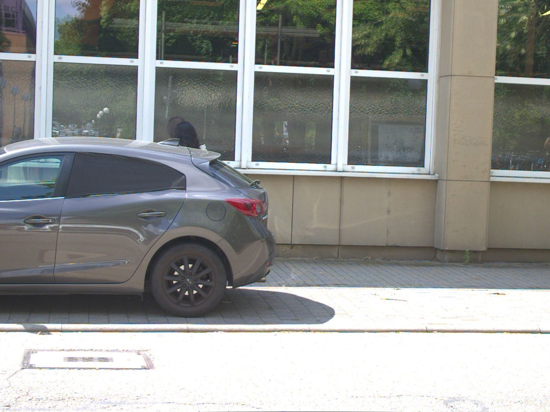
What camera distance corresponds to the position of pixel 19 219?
31.7 feet

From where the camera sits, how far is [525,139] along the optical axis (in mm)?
15687

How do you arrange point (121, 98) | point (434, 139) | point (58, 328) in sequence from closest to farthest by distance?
point (58, 328), point (121, 98), point (434, 139)

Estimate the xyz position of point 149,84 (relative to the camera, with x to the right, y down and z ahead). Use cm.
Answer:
(-148, -141, 1383)

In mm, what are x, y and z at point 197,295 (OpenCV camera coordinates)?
(-652, 754, 9950)

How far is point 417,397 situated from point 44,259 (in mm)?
3729

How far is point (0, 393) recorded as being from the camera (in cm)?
704

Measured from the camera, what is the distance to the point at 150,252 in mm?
9820

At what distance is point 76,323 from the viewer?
381 inches

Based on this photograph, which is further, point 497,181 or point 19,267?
point 497,181

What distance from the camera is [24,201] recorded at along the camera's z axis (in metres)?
11.2

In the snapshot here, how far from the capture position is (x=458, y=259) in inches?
554

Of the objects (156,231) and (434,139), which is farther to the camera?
(434,139)

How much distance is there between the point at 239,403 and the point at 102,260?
318cm

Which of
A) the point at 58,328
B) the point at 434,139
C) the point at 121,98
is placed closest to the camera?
the point at 58,328

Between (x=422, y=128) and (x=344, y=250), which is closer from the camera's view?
(x=344, y=250)

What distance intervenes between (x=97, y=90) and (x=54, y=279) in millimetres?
4458

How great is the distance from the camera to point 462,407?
7021mm

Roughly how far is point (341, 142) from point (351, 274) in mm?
2854

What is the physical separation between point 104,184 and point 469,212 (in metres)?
5.54

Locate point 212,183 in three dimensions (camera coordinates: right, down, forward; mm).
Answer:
(-526, -190, 10005)

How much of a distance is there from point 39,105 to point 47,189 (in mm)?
2772

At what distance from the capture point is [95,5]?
17.5 meters
